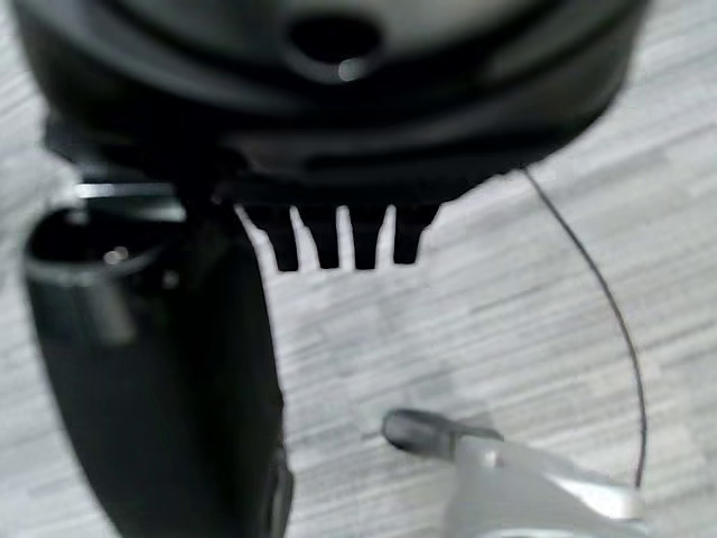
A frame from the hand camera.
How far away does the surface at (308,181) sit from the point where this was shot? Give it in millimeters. I'd estimate 68 millimeters.
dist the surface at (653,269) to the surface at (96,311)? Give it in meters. Roughly 0.769 meters in a straight line.
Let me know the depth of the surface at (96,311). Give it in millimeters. It's roughly 53 millimeters from the lens.
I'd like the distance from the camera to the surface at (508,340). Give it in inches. I'd say 23.6 inches.
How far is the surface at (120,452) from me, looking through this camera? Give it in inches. The surface at (120,452) sits about 3.2 inches away.
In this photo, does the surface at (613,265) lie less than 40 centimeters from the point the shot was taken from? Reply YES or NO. NO.
